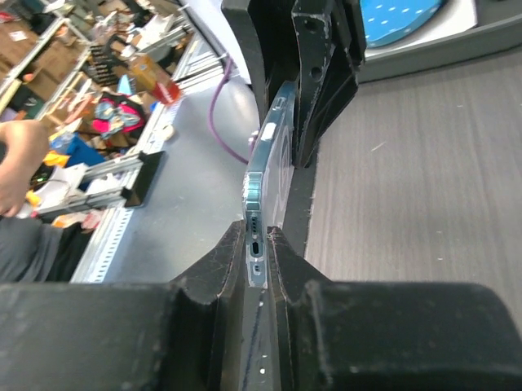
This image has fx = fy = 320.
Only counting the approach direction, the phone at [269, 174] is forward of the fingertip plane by 2.7 cm.
